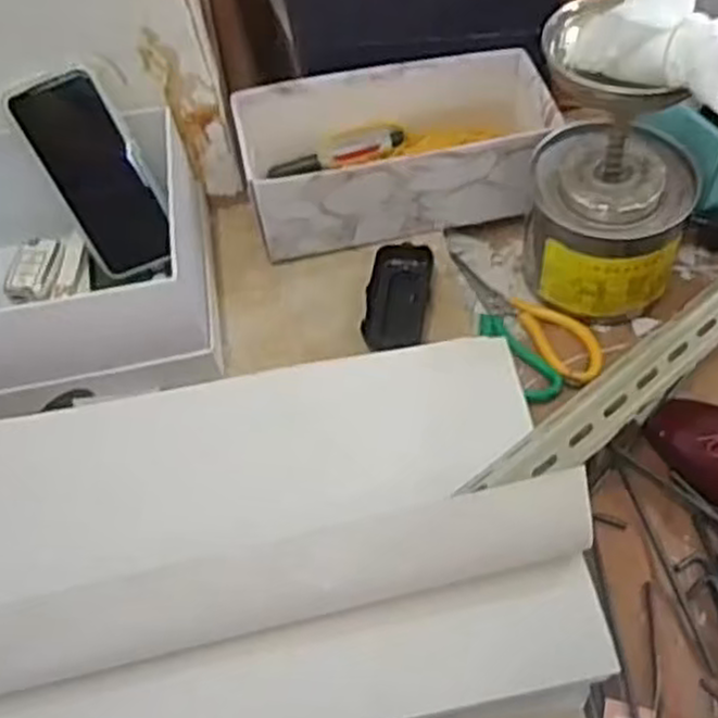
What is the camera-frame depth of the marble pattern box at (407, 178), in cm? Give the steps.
Edge pixels: (243, 174), (563, 117)
Actual size across the view ≈ 29.8 cm
Size in pixels = sqrt((563 - 243)^2 + (174 - 117)^2) = 325 px
Focal length ≈ 810 px
Depth = focal length * actual size / size in pixels = 810 * 29.8 / 325 = 74.3 cm
